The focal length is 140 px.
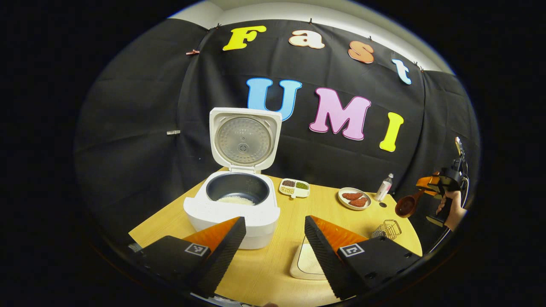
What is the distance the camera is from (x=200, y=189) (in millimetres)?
374

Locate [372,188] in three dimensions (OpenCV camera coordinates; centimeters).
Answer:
(74.0, 26.9, 79.5)

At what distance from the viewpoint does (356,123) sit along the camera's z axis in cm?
68.3

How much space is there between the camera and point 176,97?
694mm

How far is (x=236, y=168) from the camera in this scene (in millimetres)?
511

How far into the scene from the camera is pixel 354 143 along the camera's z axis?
2.402 feet

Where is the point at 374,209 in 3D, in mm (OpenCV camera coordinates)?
(547, 323, 531)

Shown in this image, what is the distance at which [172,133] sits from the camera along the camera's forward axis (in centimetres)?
74.9

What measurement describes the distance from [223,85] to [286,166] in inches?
29.69

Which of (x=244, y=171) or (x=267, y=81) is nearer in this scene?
(x=244, y=171)

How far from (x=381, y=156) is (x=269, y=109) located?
821mm

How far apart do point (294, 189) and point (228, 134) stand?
44.9cm

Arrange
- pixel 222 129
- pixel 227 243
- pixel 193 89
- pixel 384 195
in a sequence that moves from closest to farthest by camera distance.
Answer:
1. pixel 227 243
2. pixel 222 129
3. pixel 384 195
4. pixel 193 89

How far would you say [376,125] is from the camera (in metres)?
0.66

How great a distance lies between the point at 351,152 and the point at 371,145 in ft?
0.51

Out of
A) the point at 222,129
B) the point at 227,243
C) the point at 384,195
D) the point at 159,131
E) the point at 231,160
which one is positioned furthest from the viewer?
the point at 159,131

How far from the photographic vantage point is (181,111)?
2.514ft

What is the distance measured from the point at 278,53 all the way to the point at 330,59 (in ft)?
1.06

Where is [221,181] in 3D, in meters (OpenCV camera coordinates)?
(-0.187, 0.103, 0.462)

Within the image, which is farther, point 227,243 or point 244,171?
point 244,171

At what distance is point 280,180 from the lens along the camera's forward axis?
0.79m

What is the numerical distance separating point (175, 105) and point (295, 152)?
0.91 meters

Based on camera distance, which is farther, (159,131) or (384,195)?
(159,131)
